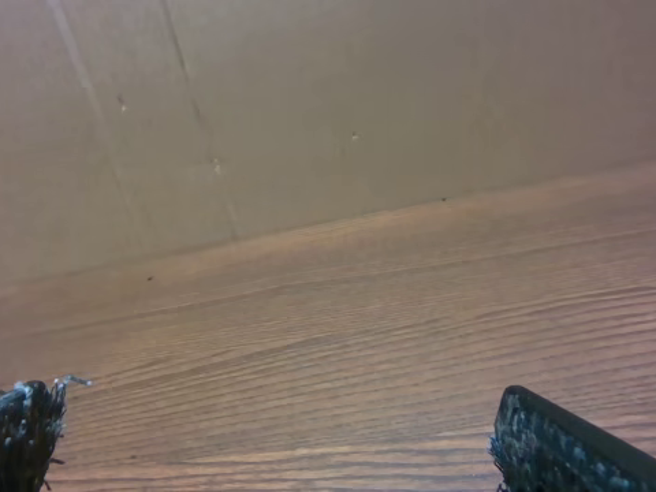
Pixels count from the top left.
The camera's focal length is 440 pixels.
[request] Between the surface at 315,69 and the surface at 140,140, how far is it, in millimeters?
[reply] approximately 256 mm
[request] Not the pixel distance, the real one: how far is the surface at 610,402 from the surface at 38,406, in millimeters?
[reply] approximately 322 mm
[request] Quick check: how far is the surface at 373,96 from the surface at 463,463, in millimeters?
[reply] approximately 431 mm
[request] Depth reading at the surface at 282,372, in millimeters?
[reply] approximately 376 mm
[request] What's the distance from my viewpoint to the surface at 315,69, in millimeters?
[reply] approximately 549 mm
